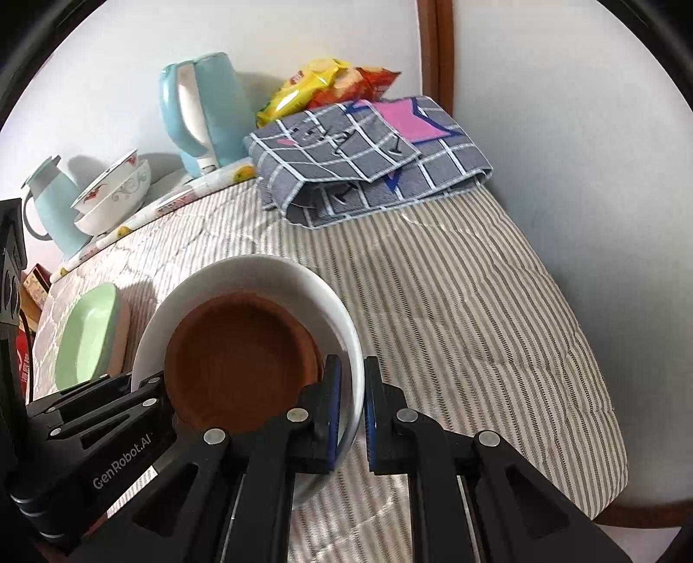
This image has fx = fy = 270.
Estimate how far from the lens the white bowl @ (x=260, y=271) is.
130mm from the camera.
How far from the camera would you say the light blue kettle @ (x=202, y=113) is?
272mm.
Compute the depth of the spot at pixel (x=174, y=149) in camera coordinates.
About 413mm.
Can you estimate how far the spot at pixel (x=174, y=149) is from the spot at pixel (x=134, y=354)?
Estimated: 450mm.
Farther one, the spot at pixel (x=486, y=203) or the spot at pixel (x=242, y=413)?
The spot at pixel (x=486, y=203) is deeper.
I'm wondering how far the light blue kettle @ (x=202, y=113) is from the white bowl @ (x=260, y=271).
It comes to 333mm.
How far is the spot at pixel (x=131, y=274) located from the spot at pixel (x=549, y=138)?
My estimate is 616mm.
